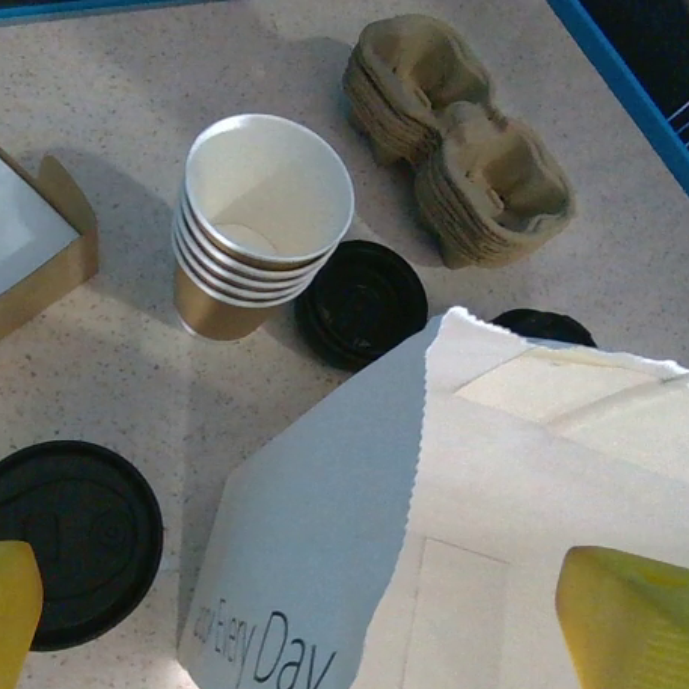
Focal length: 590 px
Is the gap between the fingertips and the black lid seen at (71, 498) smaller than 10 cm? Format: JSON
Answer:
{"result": false}
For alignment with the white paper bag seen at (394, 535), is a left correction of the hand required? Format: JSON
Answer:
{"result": false}
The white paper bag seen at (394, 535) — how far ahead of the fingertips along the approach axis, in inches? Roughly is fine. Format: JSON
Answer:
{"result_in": 1}
